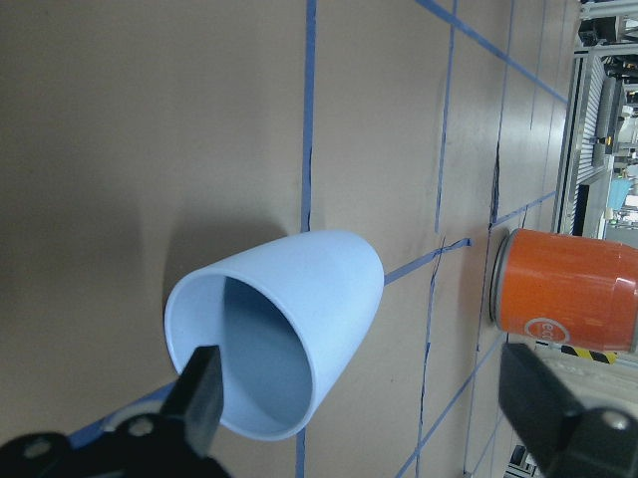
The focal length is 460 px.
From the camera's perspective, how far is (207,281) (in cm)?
21.6

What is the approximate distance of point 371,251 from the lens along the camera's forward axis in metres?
0.261

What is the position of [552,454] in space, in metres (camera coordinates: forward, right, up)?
(0.109, 0.055, -0.051)

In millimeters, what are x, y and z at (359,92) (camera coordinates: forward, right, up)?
(333, 27, 107)

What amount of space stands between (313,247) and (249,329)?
0.195 feet

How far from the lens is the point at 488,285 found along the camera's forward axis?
0.727 metres

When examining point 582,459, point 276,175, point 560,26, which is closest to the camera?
point 582,459

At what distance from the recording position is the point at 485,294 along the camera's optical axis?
2.348 feet

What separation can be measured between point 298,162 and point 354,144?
2.76 inches

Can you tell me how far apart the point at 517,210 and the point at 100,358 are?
0.814 metres

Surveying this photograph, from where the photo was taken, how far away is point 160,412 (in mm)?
102

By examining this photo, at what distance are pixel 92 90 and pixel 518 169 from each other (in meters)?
0.793

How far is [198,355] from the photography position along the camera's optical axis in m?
0.129

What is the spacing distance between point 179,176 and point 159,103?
1.27 inches

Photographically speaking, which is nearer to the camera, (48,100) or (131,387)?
(48,100)

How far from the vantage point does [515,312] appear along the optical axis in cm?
72.7

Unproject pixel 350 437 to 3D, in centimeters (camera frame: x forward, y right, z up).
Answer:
(38.0, 2.4, -16.2)

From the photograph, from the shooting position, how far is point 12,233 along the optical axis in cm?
15.1

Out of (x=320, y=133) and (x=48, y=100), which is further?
(x=320, y=133)

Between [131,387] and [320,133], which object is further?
[320,133]

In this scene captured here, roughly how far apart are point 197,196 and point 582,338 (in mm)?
674

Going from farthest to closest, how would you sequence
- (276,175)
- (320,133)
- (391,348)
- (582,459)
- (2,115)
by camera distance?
(391,348), (320,133), (276,175), (2,115), (582,459)

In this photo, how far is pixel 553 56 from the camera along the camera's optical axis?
1.012 metres
